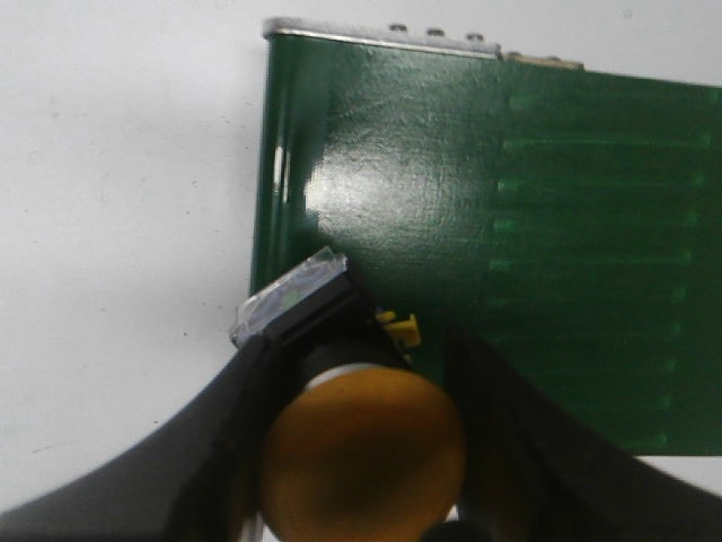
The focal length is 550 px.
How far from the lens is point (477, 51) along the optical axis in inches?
7.62

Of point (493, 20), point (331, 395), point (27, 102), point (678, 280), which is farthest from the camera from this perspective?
point (493, 20)

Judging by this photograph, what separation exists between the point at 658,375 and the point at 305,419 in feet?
0.58

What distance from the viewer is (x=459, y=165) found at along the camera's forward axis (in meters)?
0.20

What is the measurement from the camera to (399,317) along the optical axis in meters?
0.20

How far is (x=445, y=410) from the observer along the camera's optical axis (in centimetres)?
10.3

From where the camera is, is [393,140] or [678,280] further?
[678,280]

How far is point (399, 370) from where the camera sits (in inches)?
4.12

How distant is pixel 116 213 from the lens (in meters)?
0.25

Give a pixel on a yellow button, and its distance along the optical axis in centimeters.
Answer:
(361, 452), 10.0 centimeters

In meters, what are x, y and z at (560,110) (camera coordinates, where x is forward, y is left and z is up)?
(0.201, -0.072, 0.049)

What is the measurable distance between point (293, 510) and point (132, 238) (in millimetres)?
185

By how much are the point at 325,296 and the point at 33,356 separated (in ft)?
0.61

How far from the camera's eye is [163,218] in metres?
0.25

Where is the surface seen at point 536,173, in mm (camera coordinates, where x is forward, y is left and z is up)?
(204, -64, 27)

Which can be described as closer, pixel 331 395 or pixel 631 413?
pixel 331 395

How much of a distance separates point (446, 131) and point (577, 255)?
0.07 metres

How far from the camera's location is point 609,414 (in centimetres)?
22.1
